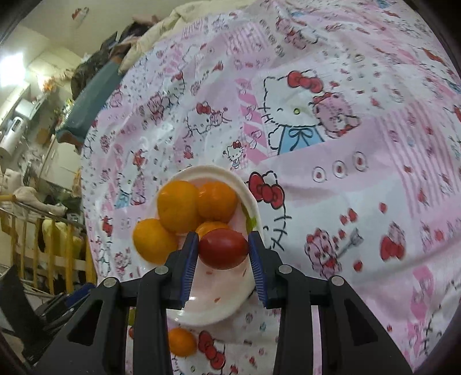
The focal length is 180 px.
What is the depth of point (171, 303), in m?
0.07
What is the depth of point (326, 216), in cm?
13.4
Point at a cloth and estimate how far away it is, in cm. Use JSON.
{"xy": [354, 86], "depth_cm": 13.2}
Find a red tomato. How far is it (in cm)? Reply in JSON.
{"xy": [223, 249], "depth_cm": 11.6}
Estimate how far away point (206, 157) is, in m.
0.25
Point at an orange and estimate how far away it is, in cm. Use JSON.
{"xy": [176, 199], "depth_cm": 19.6}
